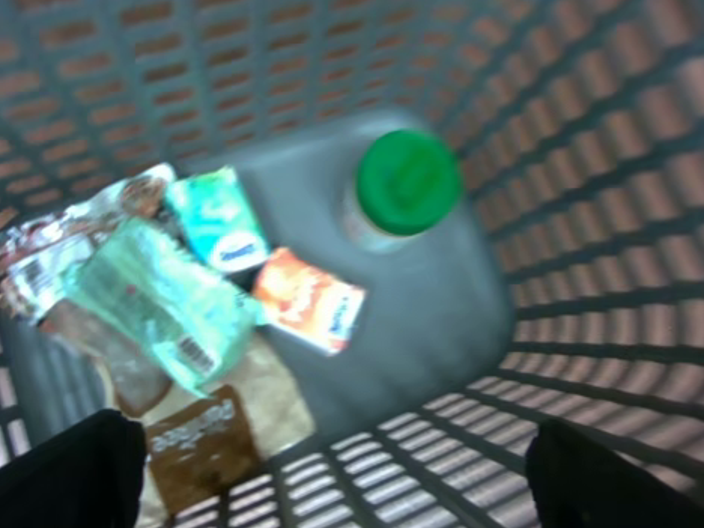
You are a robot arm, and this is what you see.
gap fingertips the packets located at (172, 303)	23.3 cm
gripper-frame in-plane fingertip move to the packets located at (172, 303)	left 9.8 cm / down 8.3 cm
